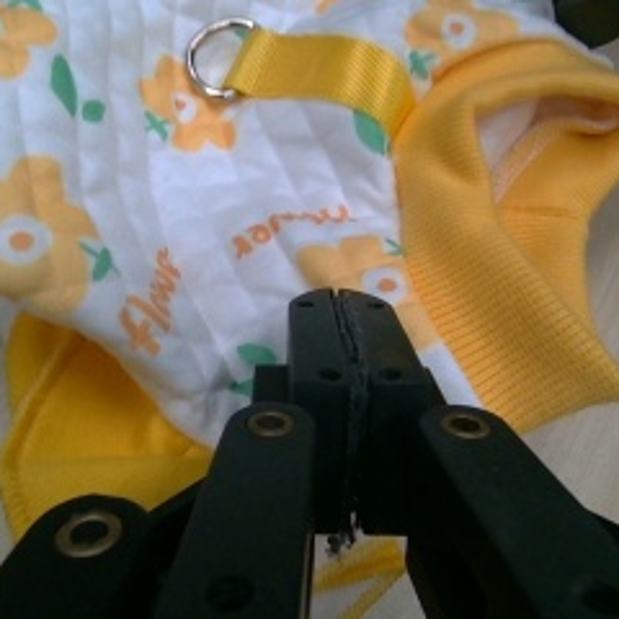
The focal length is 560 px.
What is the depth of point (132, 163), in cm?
10.6
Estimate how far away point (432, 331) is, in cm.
9.7
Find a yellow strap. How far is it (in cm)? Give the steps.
Position in the image: (328, 68)
Endpoints: (241, 50), (412, 98)
Size in the image = √((412 - 241)² + (98 - 50)²) = 178 px
Real size ≈ 4.1 cm
Depth = focal length · real size / size in the image = 560 · 4.1 / 178 = 12.9 cm
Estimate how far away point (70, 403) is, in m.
0.108
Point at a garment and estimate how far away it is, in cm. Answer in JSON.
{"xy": [130, 210], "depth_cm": 9.9}
